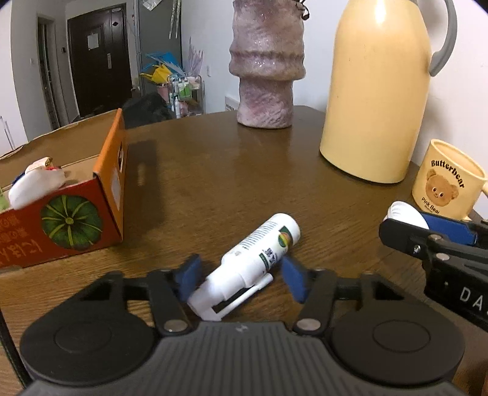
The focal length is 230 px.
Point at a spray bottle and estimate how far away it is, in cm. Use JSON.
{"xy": [259, 259], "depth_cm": 14.5}
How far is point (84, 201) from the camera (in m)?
0.141
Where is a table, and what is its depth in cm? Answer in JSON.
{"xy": [213, 171], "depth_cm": 27.8}
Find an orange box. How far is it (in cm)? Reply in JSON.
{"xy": [76, 219], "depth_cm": 14.6}
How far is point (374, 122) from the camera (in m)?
0.221
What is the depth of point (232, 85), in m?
1.174
